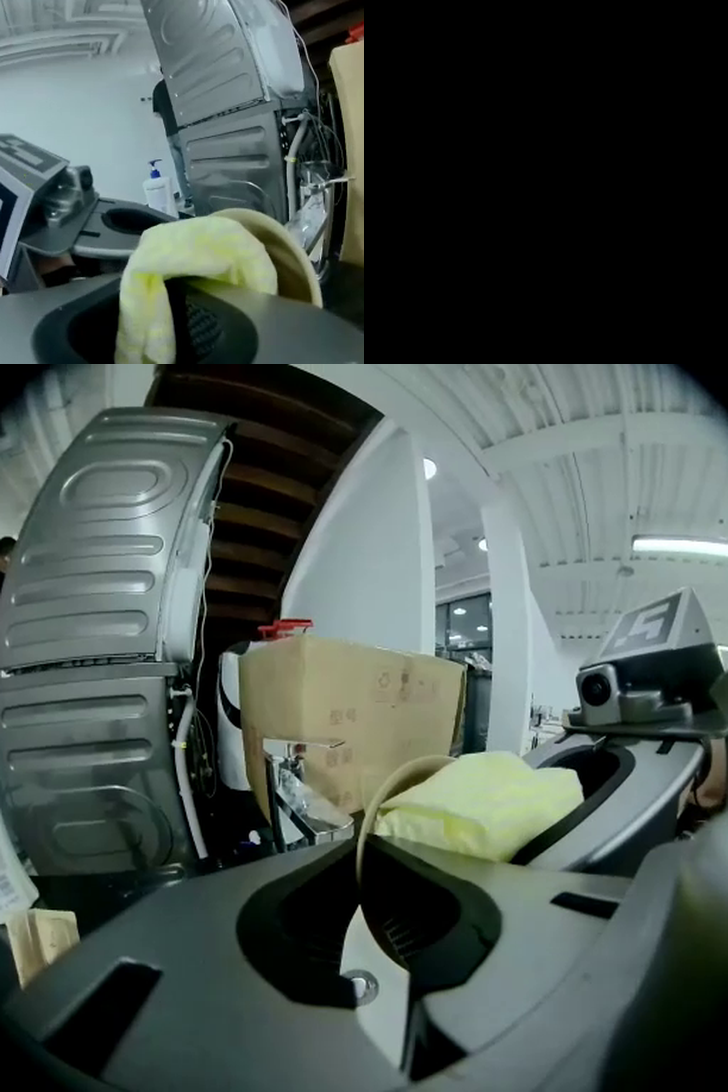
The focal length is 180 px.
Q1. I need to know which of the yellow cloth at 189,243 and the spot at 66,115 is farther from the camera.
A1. spot at 66,115

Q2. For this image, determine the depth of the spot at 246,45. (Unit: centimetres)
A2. 48.6

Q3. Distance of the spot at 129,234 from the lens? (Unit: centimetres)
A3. 11.7

